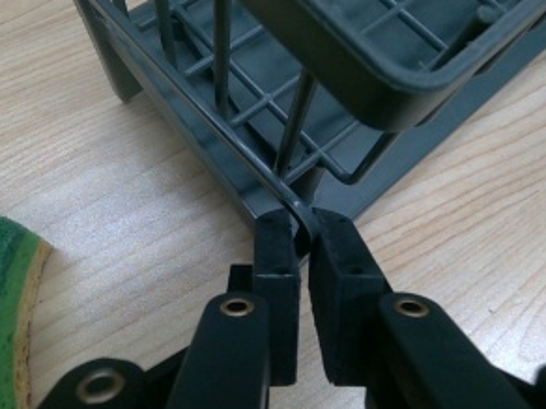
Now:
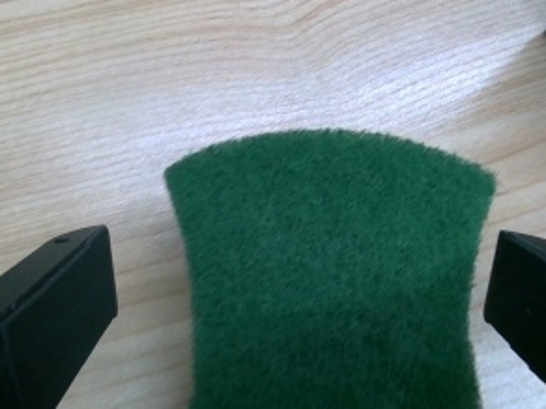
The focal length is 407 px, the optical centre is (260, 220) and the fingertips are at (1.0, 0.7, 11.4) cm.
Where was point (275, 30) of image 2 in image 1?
out of view
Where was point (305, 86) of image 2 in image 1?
out of view
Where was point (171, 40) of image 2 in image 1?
out of view
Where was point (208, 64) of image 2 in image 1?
out of view
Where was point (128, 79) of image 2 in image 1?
out of view
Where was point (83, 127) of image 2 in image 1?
out of view
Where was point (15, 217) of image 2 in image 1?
out of view
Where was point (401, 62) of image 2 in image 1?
[3, 139]
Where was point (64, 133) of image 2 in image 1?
out of view
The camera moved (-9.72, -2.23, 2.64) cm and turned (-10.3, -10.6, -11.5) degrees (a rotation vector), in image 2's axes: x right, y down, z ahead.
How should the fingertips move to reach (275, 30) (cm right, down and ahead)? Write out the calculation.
Same point in image 1: out of view, so can't triangulate
Depth ≈ 12.5 cm
Right of the camera = (x - centre x) × depth / focal length = (275 - 260) × 12.5 / 407 = 0.5 cm
Down from the camera = (y - centre y) × depth / focal length = (30 - 220) × 12.5 / 407 = -5.8 cm
From the fingertips = (right, down, depth) - fingertips = (0.5, -5.8, 12.5) - (1.0, 0.7, 11.4) = (-0.5, -6.5, 1.1) cm
Between the fingers? no
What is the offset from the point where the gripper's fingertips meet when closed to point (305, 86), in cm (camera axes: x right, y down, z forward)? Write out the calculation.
Same point in image 1: out of view, so can't triangulate
Depth ≈ 12.3 cm
Right of the camera = (x - centre x) × depth / focal length = (305 - 260) × 12.3 / 407 = 1.4 cm
Down from the camera = (y - centre y) × depth / focal length = (86 - 220) × 12.3 / 407 = -4.0 cm
From the fingertips = (right, down, depth) - fingertips = (1.4, -4.0, 12.3) - (1.0, 0.7, 11.4) = (0.4, -4.7, 0.9) cm
Between the fingers? no
